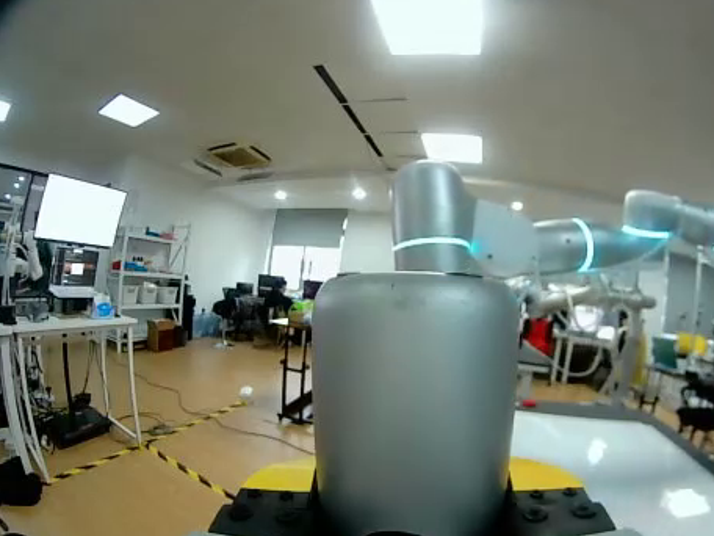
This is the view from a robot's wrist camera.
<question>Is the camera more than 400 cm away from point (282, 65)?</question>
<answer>no</answer>
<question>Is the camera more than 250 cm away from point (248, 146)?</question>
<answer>yes</answer>
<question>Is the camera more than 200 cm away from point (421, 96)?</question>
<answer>yes</answer>
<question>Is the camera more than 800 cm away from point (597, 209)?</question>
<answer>no</answer>
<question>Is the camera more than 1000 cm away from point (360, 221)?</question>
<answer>no</answer>
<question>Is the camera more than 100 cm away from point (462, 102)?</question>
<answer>yes</answer>
